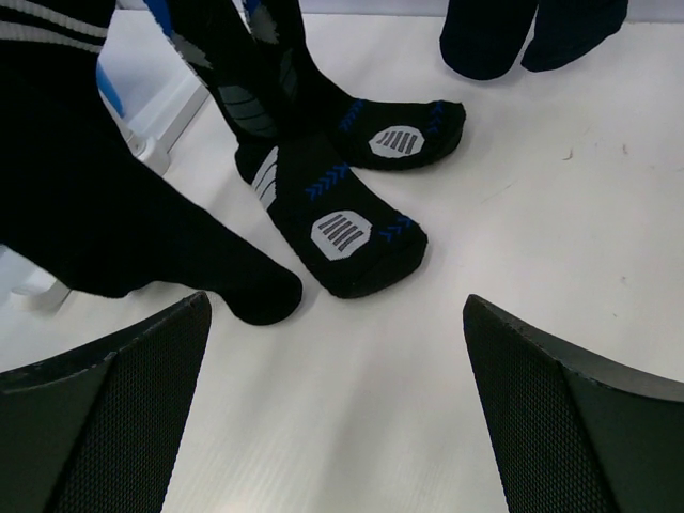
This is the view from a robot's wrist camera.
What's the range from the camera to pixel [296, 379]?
29.0 centimetres
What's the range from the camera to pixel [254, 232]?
37.3 centimetres
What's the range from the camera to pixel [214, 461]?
27.2 centimetres
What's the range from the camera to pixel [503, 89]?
40.3 centimetres
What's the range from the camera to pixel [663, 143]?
32.9 centimetres
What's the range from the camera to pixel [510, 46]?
37.7 centimetres
